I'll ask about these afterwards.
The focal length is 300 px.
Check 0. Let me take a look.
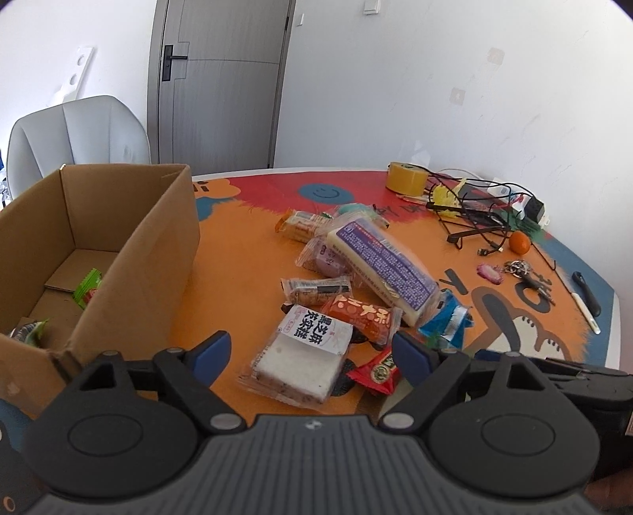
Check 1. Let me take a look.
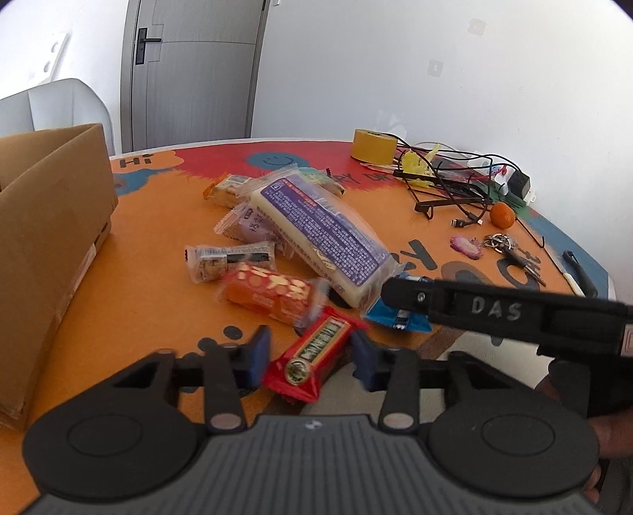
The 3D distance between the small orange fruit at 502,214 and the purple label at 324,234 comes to 32.9 cm.
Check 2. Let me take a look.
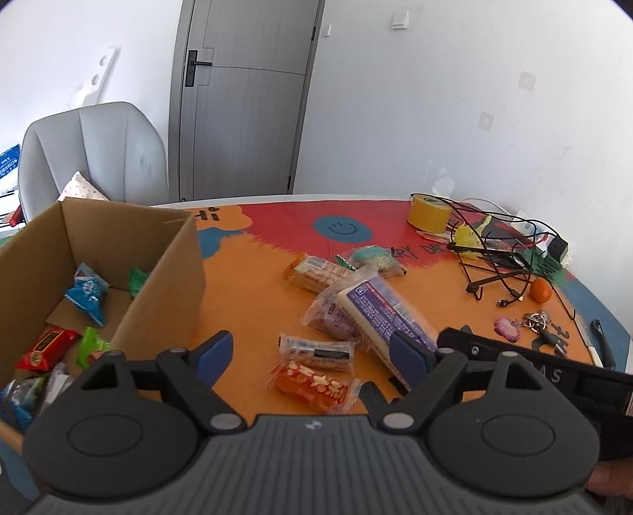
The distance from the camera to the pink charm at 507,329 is 31.0 cm.
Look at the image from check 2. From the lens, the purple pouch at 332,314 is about 26.4 cm away.
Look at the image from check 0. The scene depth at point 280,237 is 34.6 cm.
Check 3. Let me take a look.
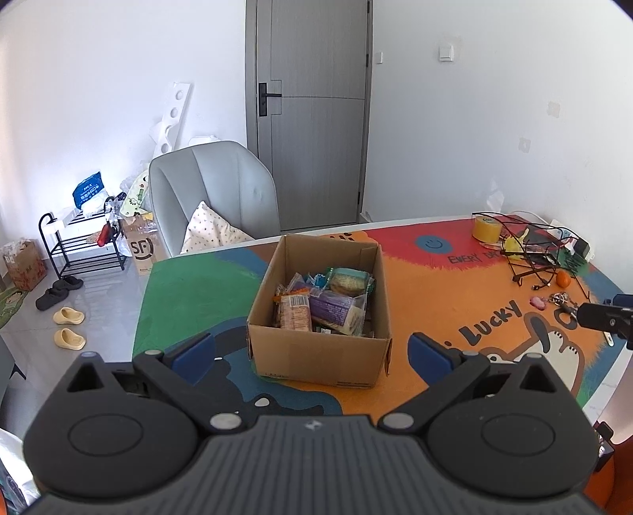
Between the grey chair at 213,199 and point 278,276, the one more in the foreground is point 278,276.
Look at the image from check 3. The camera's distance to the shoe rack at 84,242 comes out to 170.0 cm.
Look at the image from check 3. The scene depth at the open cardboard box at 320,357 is 30.9 cm.
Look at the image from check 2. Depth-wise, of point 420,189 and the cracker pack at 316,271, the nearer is the cracker pack at 316,271.
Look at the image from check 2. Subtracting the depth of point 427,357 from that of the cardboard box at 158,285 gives 5.1 cm.
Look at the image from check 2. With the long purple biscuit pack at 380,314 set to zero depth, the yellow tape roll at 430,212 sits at 25.4 cm.
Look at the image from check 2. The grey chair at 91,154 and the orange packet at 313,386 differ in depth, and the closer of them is the orange packet.
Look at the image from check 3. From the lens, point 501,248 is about 63.2 cm away.
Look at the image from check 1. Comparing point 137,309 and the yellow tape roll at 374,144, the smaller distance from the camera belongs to point 137,309.
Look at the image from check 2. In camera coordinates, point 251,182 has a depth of 194.8 cm.
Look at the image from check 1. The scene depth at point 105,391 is 6.0 cm.
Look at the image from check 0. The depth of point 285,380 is 17.1 cm.
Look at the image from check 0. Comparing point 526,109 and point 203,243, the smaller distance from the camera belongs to point 203,243.
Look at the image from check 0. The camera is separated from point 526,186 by 63.0 cm.
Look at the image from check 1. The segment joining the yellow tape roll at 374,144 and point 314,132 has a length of 90.5 cm.
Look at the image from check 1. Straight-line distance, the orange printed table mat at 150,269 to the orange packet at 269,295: 9.9 cm.
